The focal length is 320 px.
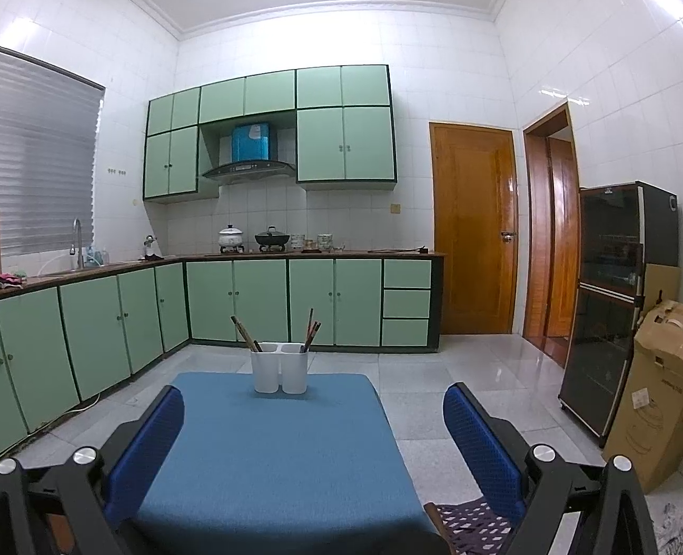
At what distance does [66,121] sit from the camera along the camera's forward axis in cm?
155.5

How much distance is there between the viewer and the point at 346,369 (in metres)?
2.22

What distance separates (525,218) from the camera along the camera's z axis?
2.78 m

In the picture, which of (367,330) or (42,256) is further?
(367,330)

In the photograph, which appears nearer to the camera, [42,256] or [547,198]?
[42,256]

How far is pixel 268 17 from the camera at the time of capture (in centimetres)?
275.0

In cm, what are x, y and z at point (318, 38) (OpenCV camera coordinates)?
(-18.2, -256.3, 275.5)

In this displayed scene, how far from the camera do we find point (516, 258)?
2.90 m

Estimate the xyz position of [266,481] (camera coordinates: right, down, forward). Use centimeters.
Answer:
(-12.6, 35.6, 47.4)

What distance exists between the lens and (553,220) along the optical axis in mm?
2649

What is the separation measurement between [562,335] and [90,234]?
4.45 m

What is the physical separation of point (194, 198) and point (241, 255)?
40.29 inches

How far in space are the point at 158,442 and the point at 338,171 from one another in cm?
256.4

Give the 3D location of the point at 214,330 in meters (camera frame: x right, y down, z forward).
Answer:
(-1.102, 0.462, 2.641)

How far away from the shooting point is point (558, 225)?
263.8 cm

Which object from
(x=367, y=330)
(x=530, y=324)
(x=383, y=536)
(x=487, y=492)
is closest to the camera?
(x=487, y=492)

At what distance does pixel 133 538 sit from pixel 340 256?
226.5 cm

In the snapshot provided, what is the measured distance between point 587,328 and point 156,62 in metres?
4.34

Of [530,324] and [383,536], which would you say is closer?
[383,536]

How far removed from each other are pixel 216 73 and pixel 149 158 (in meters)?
1.24

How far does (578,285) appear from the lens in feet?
4.56

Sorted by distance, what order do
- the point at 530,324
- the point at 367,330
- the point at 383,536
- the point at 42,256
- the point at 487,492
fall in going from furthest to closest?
the point at 530,324 > the point at 367,330 > the point at 42,256 > the point at 383,536 > the point at 487,492

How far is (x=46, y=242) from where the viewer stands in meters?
1.52
